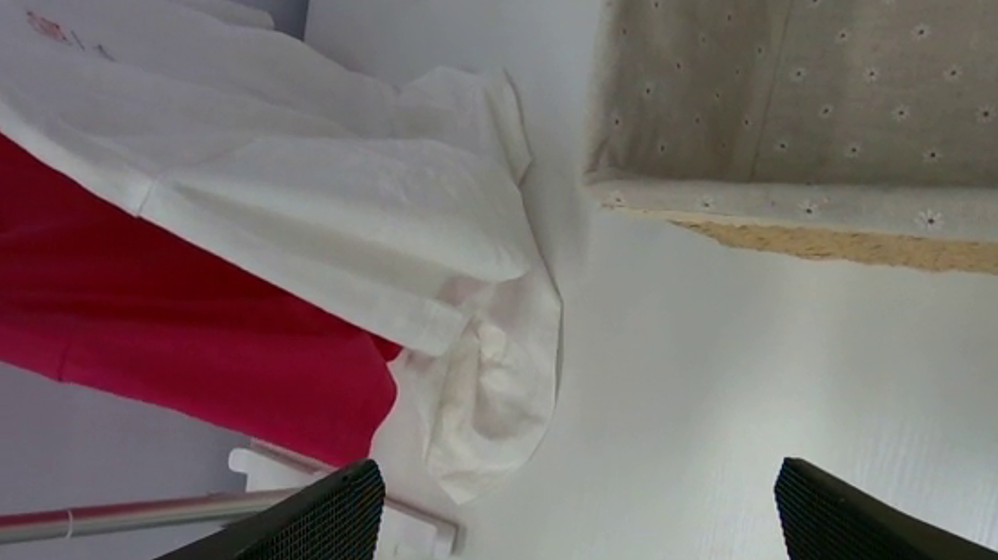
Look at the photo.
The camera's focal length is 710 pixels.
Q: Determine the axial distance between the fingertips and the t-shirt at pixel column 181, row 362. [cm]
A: 19.2 cm.
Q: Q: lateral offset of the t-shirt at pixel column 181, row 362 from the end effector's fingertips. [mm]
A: Left: 233 mm.
